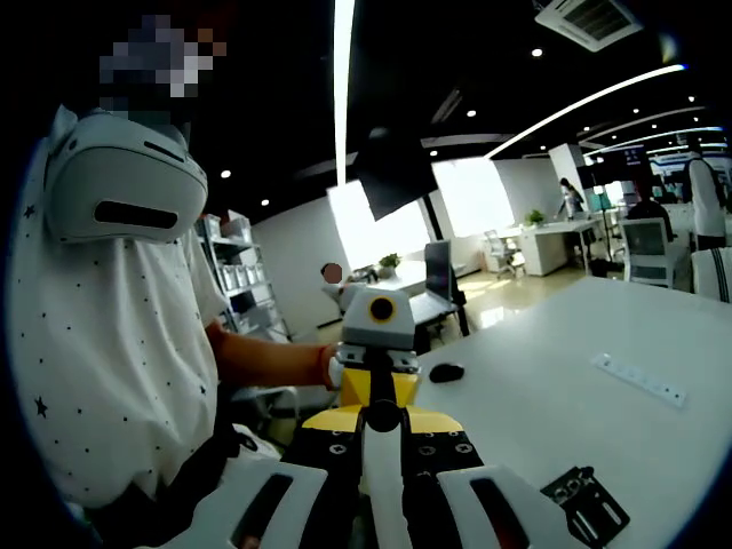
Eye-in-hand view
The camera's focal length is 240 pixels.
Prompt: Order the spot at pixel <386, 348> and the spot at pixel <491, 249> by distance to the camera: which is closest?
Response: the spot at pixel <386, 348>

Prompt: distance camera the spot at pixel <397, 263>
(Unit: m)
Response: ~3.33 m

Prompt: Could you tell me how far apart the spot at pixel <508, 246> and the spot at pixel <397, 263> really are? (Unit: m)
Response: ~2.41 m

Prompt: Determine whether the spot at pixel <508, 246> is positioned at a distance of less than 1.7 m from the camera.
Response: no

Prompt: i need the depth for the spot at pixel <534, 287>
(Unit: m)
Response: ~3.11 m

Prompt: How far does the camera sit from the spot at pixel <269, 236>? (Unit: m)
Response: ~4.20 m

